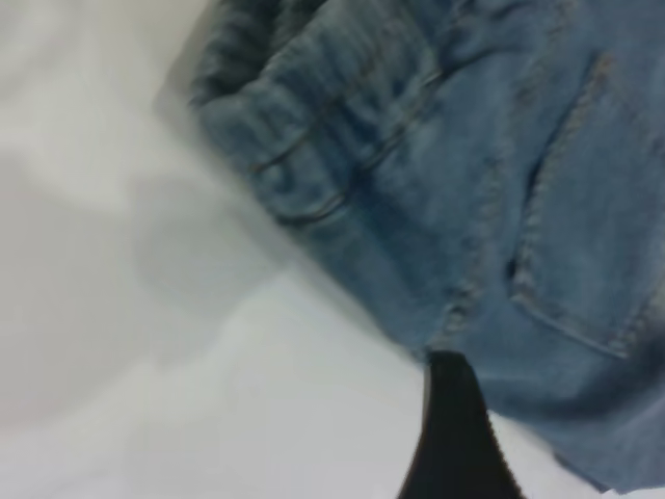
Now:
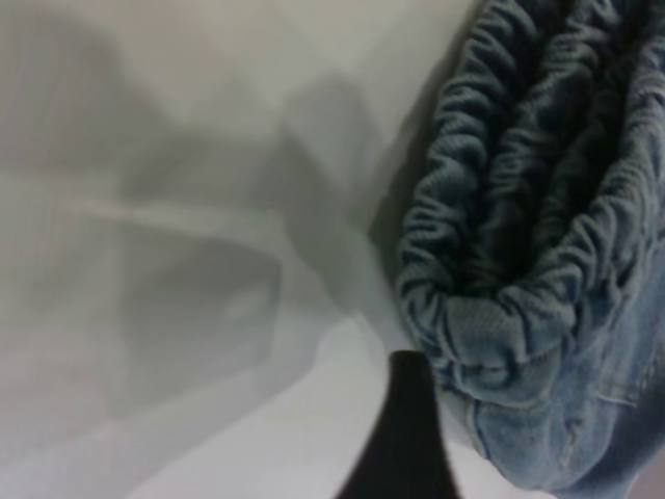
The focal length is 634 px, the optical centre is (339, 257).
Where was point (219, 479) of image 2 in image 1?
[90, 275]
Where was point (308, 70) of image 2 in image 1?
out of view
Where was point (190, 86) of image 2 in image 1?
out of view
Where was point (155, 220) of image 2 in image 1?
out of view
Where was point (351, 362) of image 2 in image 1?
[207, 211]
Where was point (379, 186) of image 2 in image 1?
[191, 61]
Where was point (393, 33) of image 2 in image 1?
out of view
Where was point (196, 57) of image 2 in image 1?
out of view
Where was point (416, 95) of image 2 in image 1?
out of view
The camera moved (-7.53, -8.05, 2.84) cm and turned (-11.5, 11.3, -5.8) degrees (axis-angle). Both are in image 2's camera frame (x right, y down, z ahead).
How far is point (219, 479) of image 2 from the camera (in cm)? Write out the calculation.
In image 1: (90, 275)
Lens distortion: small
Without the rotation = (90, 275) rotated by (11.5, -11.3, 5.8) degrees = (-70, 106)
Shift in y = 106 - 479 = -373 px
Pixels from centre = 106 - 257 = -151 px
Depth = (focal length × move down - pixels from centre × move ahead) / shift = (634 × (-8.05) - (-151) × 2.84) / (-373) = (-5103.7 - (-428.84)) / (-373) = -4674.86 / (-373) = 12.5 cm
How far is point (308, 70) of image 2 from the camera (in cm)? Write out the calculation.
In image 1: out of view, so can't triangulate
Depth by eye ≈ 10.0 cm
